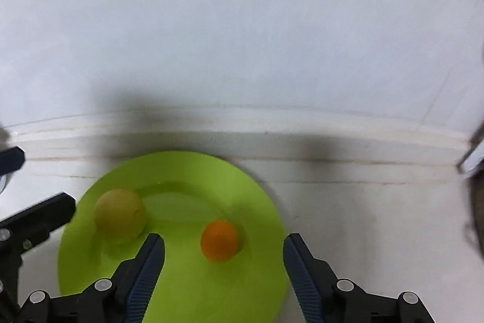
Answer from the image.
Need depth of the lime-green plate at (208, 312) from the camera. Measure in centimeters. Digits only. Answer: 17.8
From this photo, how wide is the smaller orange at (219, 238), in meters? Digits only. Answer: 0.031
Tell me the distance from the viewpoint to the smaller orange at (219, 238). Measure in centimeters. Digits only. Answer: 19.0
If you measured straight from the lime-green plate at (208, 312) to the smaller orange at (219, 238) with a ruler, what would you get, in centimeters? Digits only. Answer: 6.6
